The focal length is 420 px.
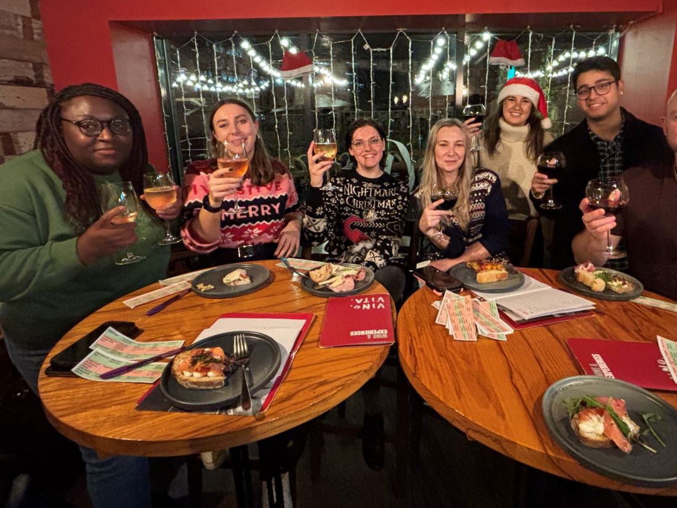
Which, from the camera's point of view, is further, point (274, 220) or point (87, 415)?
point (274, 220)

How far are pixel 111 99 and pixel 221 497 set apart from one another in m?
1.76

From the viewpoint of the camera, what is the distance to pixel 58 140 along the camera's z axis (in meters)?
1.68

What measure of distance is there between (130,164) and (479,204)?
1819 millimetres

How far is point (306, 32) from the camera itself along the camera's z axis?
12.4 ft

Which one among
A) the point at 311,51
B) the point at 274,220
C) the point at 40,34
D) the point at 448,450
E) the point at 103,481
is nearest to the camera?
the point at 103,481

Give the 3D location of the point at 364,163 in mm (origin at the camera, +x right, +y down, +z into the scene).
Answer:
(170, -551, 2546)

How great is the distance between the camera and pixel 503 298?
4.80 feet

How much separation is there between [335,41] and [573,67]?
7.18 ft

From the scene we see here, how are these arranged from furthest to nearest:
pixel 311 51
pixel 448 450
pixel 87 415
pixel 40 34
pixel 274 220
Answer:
pixel 311 51 > pixel 40 34 > pixel 274 220 > pixel 448 450 > pixel 87 415

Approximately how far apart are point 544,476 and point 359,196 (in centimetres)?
182

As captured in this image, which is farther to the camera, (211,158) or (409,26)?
(409,26)

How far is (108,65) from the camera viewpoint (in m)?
3.56

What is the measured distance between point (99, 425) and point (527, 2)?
11.8 feet

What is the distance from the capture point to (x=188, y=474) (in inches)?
64.4

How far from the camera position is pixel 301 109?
4.09 m

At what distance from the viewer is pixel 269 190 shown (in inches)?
104

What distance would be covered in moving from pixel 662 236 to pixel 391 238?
1.41 m

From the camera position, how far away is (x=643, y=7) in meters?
2.88

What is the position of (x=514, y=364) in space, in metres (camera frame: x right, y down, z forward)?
(0.48, 0.30, 1.09)

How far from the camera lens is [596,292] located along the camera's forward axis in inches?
56.4

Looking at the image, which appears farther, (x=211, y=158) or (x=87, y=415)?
(x=211, y=158)

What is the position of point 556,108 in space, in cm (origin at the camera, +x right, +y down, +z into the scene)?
(211, -140, 378)
